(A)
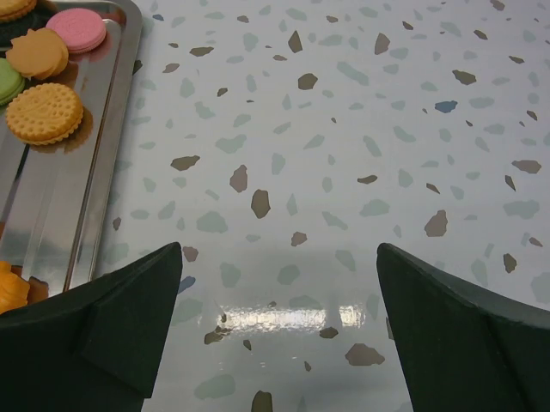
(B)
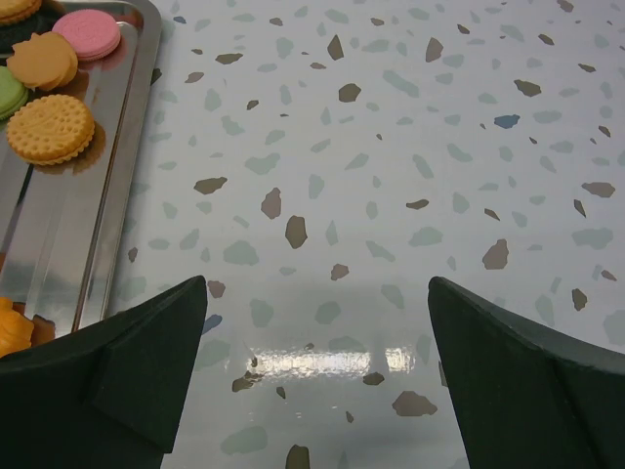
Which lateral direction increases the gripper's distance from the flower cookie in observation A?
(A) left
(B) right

B

